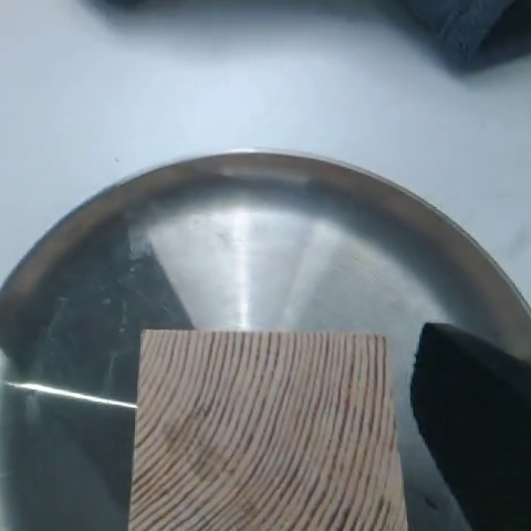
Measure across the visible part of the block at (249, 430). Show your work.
True span ≈ 7.7 cm
Opposite edges: (135, 430), (394, 430)
Span in the image = 394 - 135 = 259 px
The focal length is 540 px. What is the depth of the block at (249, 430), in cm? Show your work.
Depth = focal length · true span / span in the image = 540 · 7.7 / 259 = 16.1 cm
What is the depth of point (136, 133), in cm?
31.3
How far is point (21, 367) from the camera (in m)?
0.255
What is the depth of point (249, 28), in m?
0.331
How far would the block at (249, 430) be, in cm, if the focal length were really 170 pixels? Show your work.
Depth = focal length · true span / span in the image = 170 · 7.7 / 259 = 5.1 cm
